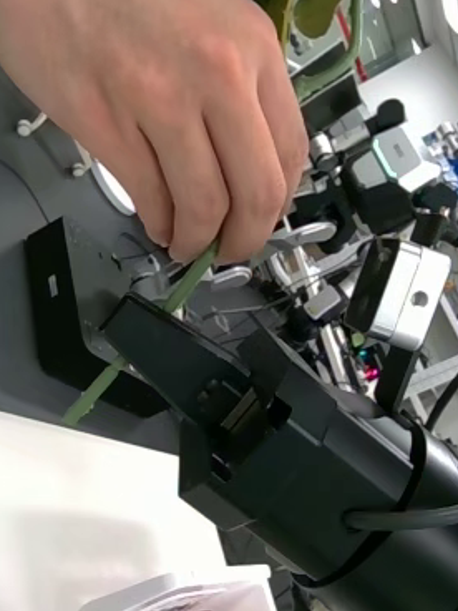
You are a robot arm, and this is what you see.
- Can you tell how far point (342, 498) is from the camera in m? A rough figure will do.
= 0.2
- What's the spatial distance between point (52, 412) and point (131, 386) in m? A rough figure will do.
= 0.4
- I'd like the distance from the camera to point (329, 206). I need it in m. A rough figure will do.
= 2.3
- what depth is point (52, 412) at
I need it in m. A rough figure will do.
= 2.2
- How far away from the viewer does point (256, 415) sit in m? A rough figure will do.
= 0.2
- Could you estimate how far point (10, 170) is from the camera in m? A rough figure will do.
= 2.7
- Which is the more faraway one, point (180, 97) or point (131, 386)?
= point (131, 386)
